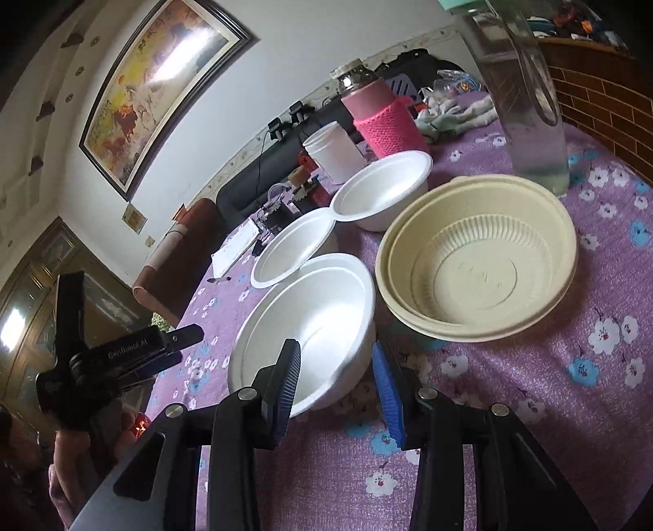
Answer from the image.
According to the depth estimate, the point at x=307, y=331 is 25 cm from the camera.
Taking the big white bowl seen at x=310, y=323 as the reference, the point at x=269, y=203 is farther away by 21 cm.
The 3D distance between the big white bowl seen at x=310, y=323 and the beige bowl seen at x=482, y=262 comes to 17 cm.
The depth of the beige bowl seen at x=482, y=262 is 18 cm.
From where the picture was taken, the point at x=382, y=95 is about 25 cm away.
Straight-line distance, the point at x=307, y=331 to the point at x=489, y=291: 17 cm.
